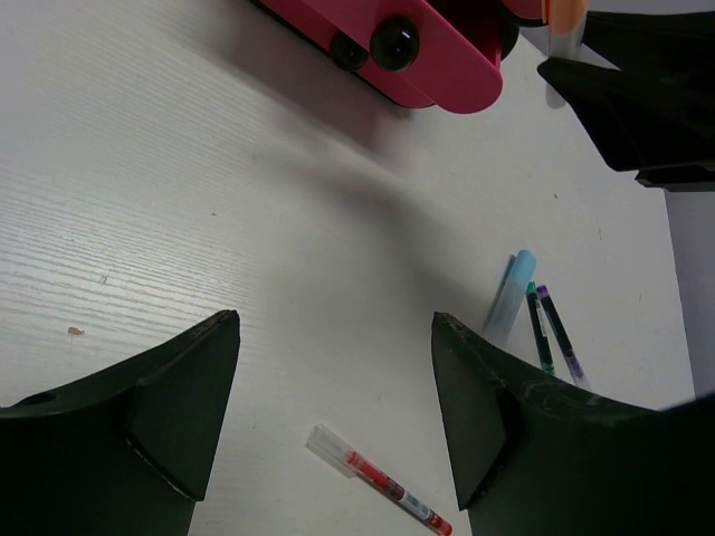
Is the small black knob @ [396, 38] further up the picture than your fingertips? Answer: Yes
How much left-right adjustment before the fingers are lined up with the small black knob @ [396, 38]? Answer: Right by 32 mm
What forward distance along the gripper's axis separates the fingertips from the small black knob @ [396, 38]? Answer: 190 mm
